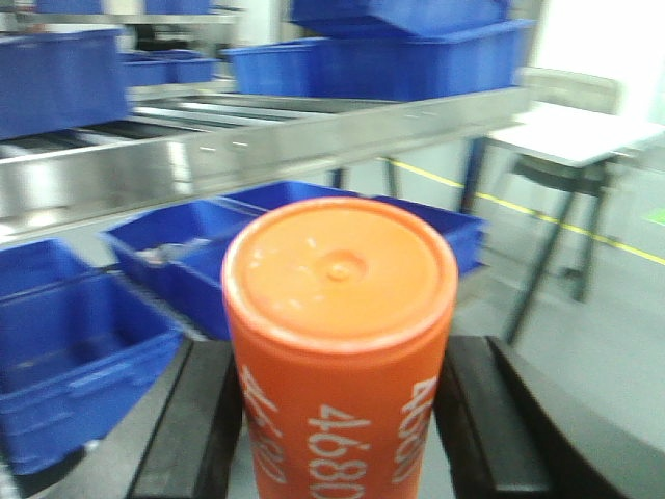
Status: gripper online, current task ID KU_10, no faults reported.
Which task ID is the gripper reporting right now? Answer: The gripper is reporting task ID KU_10.
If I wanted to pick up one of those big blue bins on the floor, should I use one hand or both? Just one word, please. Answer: Both
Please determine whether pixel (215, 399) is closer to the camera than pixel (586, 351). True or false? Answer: true
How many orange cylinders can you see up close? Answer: There is one orange cylinder up close.
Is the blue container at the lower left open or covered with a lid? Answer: It is open, with no lid on it.
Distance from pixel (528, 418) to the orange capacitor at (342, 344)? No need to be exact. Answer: 36 mm
